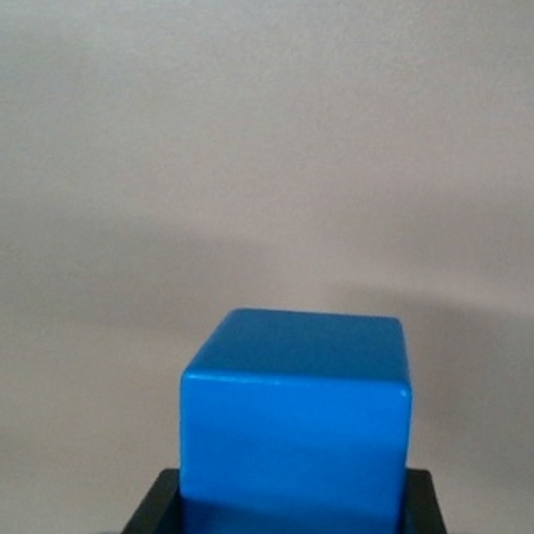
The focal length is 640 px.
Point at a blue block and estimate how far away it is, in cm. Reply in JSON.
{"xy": [294, 398], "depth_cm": 13.4}
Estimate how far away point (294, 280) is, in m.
0.28
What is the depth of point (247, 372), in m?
0.14
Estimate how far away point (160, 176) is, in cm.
26.9
